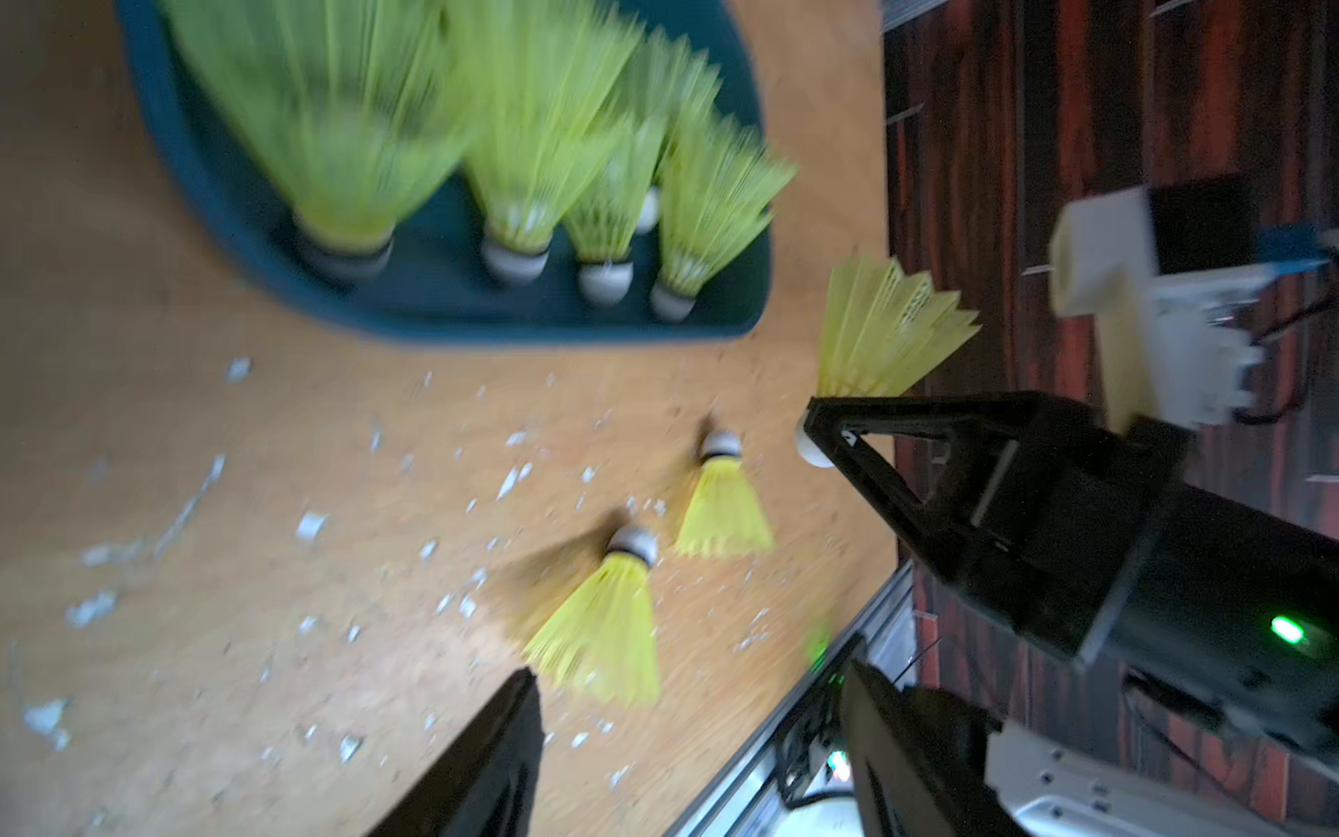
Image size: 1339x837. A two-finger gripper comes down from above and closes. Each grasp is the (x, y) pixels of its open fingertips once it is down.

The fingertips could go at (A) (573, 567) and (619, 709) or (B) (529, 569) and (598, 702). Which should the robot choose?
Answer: A

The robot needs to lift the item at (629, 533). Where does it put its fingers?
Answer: [[575, 568], [625, 702]]

